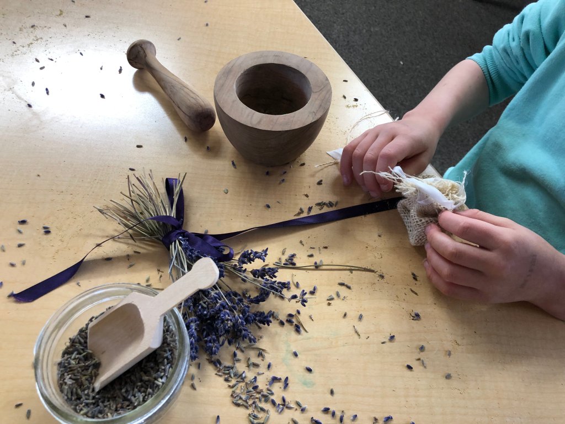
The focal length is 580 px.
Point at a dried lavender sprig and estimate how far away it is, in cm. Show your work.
Pixel: (326, 266)
Opposite edges: (273, 263), (376, 270)
Span in the image = sqrt((376 - 273)^2 + (270 - 263)^2) = 103 px
Real span: about 9.0 cm
Depth = focal length * real span / span in the image = 580 * 9.0 / 103 = 50.7 cm
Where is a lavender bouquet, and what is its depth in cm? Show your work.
Pixel: (215, 301)
Opposite edges: (128, 177), (256, 339)
Span in the image = sqrt((256 - 128)^2 + (339 - 177)^2) = 206 px
Real span: about 17.3 cm
Depth = focal length * real span / span in the image = 580 * 17.3 / 206 = 48.7 cm
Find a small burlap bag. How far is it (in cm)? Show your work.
Pixel: (425, 200)
Opposite edges: (376, 173), (465, 206)
Span in the image = sqrt((465 - 376)^2 + (206 - 173)^2) = 95 px
Real span: about 8.3 cm
Depth = focal length * real span / span in the image = 580 * 8.3 / 95 = 50.7 cm
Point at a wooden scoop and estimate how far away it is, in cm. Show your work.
Pixel: (141, 322)
Opposite edges: (95, 380), (212, 261)
Span in the image = sqrt((212 - 95)^2 + (380 - 261)^2) = 167 px
Real span: about 11.7 cm
Depth = focal length * real span / span in the image = 580 * 11.7 / 167 = 40.6 cm
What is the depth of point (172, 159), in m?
0.560
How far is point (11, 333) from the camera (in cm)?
44.6
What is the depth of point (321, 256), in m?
0.515
